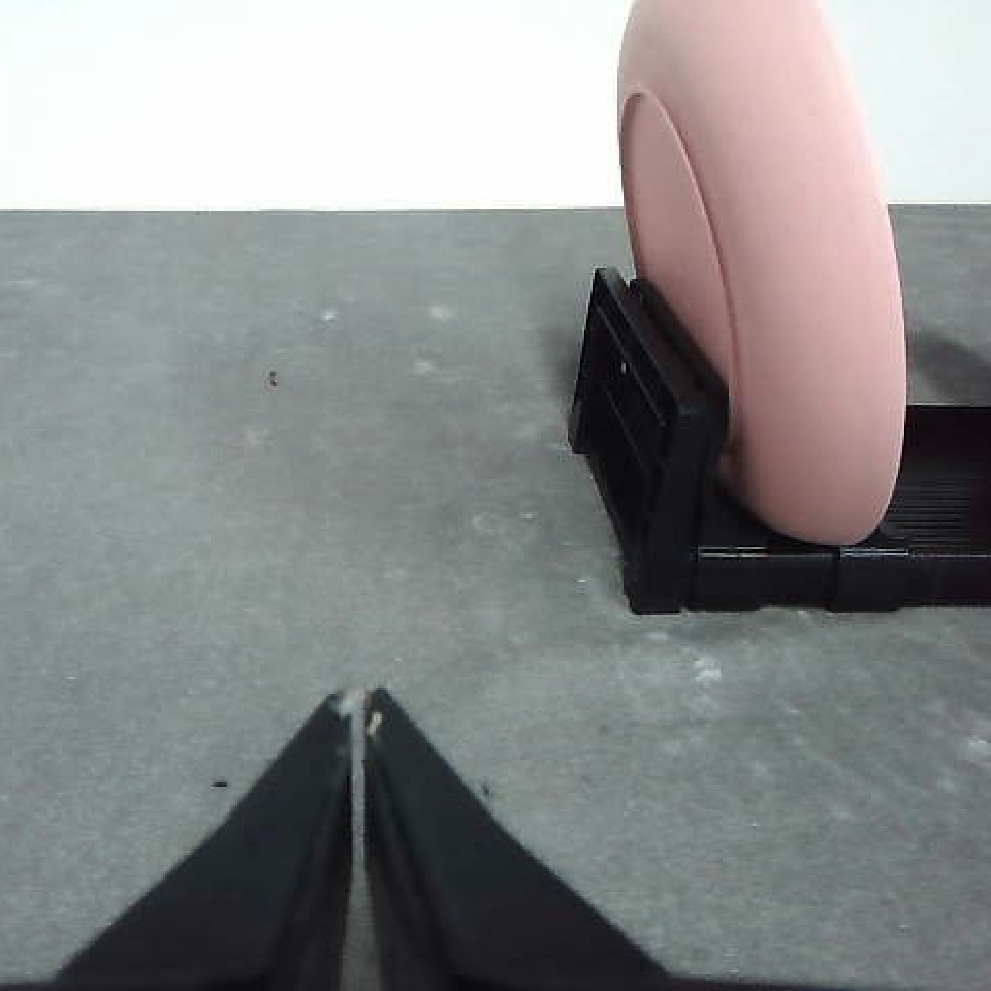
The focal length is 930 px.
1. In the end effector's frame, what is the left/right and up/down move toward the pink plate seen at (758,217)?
Right: 0.097 meters, up: 0.054 meters
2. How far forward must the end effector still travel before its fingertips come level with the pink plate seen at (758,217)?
0.136 meters
